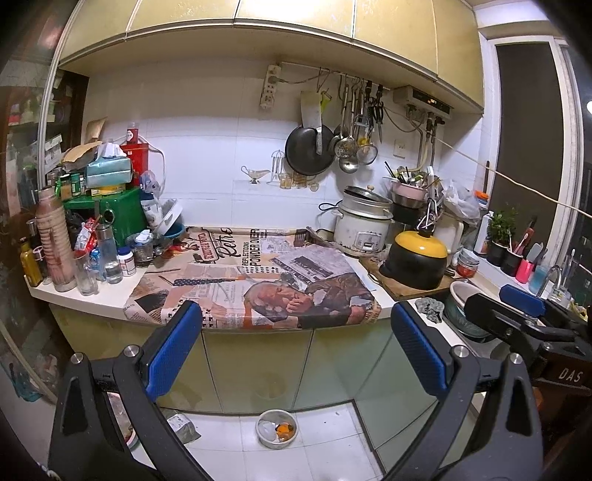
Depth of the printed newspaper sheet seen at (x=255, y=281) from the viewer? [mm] 713 mm
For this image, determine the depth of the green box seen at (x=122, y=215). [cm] 63 cm
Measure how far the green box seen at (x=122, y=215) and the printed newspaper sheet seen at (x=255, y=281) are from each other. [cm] 54 cm
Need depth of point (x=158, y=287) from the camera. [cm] 59 cm
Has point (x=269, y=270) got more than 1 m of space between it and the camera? No
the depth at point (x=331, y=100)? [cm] 86 cm
